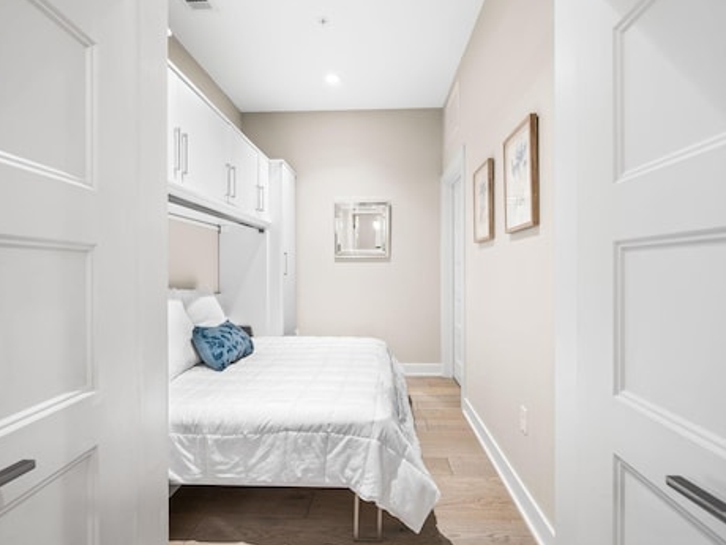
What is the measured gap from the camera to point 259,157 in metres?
3.78

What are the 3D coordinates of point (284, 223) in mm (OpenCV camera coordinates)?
(-789, -497, 4238)

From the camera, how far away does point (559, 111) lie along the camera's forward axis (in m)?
1.01

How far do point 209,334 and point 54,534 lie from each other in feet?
6.81

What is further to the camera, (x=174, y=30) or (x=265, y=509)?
(x=174, y=30)

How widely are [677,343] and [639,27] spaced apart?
53 centimetres

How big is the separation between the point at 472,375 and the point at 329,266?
2.03m

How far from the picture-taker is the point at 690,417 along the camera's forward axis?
621 mm

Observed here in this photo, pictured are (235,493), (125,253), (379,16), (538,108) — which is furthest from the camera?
(379,16)

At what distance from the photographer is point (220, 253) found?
3.97 meters

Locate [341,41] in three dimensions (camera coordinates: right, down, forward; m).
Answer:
(-0.16, -1.74, 3.16)

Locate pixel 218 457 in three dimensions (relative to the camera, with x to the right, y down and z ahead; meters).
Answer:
(-0.64, 0.81, 1.86)

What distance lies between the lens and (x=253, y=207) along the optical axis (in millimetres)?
3589

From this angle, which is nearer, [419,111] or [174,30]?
[174,30]

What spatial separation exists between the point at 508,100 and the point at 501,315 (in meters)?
1.20

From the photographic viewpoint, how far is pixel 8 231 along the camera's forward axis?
1.94 ft

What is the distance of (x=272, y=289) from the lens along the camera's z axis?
13.3ft

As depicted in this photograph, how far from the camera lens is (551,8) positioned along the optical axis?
1651mm

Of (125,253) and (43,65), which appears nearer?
(43,65)

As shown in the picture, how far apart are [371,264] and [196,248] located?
6.15 feet

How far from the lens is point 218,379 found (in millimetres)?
2342

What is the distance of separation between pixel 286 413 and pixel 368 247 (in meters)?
2.90

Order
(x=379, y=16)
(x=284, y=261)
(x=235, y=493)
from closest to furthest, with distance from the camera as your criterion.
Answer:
(x=235, y=493) → (x=379, y=16) → (x=284, y=261)
